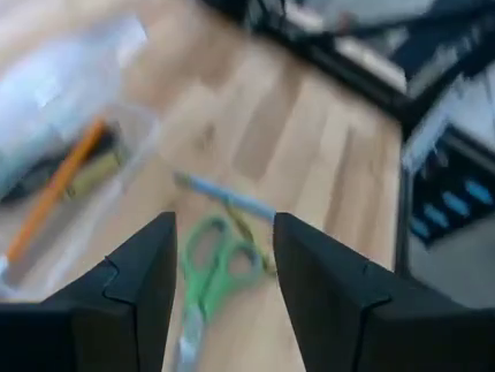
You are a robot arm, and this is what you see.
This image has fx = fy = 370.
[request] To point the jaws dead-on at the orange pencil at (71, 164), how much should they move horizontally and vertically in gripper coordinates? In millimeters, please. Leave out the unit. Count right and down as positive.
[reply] -125, 58
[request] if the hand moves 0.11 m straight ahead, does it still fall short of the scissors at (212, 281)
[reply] yes
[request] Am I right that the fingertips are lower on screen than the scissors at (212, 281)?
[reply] no
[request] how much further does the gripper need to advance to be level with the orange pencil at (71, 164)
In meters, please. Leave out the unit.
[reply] 0.226
